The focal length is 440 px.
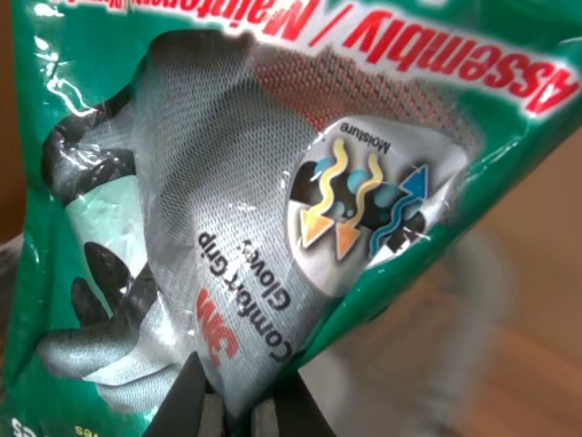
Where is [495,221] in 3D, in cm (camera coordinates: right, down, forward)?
(25.3, 0.3, 57.2)

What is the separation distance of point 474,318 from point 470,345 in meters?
0.044

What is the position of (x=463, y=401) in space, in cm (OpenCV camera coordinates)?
(21.2, 22.7, 56.3)

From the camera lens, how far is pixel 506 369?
0.602 metres

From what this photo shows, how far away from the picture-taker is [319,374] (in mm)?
551

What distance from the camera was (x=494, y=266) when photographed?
61.9cm

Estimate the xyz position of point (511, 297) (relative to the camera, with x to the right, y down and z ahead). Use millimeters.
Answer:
(304, 109, 637)

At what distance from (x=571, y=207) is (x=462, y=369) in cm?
23.9

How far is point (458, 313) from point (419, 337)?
0.078 m

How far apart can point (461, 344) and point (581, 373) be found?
15.7 cm

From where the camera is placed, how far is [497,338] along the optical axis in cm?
63.0

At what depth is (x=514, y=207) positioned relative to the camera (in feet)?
1.795

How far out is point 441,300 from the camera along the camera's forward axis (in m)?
0.657

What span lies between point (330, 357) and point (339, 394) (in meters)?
0.048

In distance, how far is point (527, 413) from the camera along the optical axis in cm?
56.8

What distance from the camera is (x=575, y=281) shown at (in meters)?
0.569

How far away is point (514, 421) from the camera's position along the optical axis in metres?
0.558

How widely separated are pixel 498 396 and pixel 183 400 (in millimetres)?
611
